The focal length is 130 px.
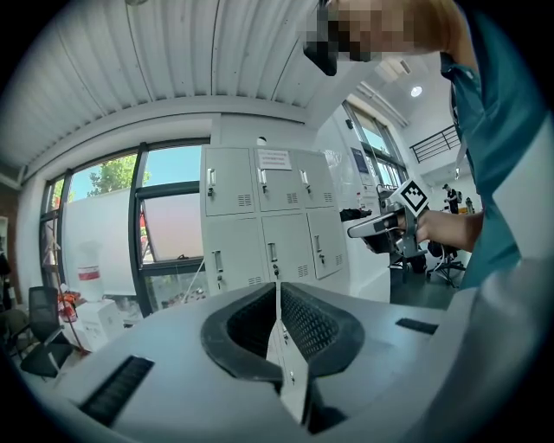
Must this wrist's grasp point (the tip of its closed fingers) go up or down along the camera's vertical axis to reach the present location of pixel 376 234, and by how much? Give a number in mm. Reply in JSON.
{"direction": "up", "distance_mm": 24}

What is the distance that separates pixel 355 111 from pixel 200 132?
14.332 feet

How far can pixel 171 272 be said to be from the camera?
1.097 meters

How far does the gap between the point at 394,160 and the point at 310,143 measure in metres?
3.676

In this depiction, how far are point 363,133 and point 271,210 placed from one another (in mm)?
3680

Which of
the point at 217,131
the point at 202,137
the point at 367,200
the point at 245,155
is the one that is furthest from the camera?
the point at 367,200

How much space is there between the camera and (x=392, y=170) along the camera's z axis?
2.974m

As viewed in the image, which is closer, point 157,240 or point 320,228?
point 320,228

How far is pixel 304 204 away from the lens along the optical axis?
842mm

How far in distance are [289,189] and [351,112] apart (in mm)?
3939

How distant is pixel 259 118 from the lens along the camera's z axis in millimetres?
1419

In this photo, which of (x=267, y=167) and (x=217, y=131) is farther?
(x=217, y=131)

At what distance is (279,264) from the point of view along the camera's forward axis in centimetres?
72.5

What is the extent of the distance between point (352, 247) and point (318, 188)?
0.508 metres

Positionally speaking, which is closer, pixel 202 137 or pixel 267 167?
pixel 267 167

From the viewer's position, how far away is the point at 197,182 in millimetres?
1329

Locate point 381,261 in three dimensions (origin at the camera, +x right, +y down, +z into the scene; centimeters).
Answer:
(92.5, 37.2, 95.7)

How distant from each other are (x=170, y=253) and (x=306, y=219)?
5.330 feet

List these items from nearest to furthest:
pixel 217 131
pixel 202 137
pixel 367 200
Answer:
pixel 217 131 < pixel 202 137 < pixel 367 200

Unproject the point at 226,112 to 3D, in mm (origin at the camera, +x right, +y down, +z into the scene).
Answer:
(-630, -1330, 1291)

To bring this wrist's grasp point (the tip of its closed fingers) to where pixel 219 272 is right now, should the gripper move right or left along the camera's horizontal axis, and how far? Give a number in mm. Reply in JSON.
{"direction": "left", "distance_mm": 304}

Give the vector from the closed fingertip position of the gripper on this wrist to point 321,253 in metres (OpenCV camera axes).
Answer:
(0.283, 0.165, 0.713)

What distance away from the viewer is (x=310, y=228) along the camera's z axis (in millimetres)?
826

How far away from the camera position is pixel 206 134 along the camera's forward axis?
4.656 ft

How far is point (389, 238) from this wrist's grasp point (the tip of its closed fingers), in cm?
28.6

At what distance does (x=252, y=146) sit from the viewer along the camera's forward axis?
789 mm

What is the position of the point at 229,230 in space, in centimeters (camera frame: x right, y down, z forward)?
(-25.1, 5.6, 66.8)
